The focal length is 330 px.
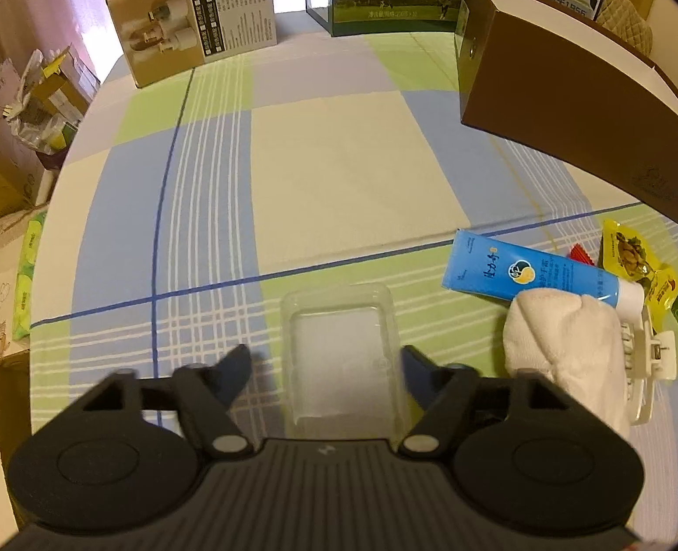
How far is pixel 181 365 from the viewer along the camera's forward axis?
0.555 ft

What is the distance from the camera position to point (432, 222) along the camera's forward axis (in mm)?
217

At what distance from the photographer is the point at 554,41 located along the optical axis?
0.158 meters

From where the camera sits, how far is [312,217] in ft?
0.706

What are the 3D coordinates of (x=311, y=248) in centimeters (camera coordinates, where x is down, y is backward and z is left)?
(-1.7, -20.5, 1.7)

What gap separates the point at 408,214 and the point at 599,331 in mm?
144

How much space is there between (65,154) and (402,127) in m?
0.862

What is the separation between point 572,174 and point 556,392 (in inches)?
10.87

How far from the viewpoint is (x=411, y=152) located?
0.245 m

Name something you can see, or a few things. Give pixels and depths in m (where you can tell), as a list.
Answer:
- blue tube [510,269]: 0.190 m
- clear plastic tray [339,343]
- white cloth [554,338]: 0.127 m

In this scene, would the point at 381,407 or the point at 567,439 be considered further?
the point at 381,407

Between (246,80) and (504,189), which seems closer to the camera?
(504,189)

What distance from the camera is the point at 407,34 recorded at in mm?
355

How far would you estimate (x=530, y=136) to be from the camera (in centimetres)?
24.8

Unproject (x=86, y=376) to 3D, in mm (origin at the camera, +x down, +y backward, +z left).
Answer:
(67, -159, 165)

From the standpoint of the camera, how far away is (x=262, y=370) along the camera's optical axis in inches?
6.74

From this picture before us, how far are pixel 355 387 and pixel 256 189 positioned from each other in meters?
0.150

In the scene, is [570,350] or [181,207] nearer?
[570,350]
